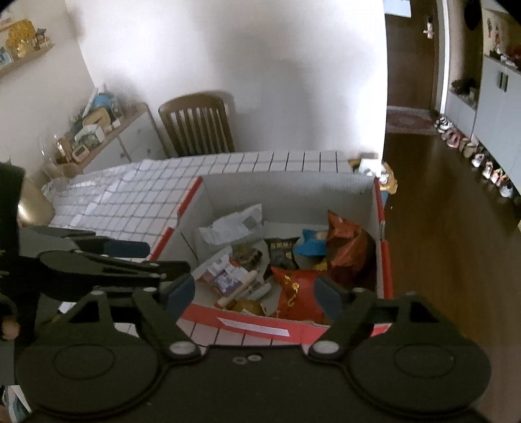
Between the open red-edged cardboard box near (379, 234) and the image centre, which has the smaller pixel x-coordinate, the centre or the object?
the centre

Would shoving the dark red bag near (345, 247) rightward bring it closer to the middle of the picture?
no

